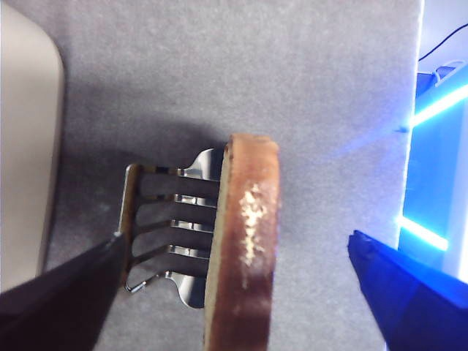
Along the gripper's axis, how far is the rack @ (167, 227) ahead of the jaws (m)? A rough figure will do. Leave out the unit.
0.10
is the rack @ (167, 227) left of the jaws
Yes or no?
yes
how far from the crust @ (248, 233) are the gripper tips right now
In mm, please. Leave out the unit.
42
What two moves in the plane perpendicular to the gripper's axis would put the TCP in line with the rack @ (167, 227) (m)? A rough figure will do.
left: 0.05, down: 0.05
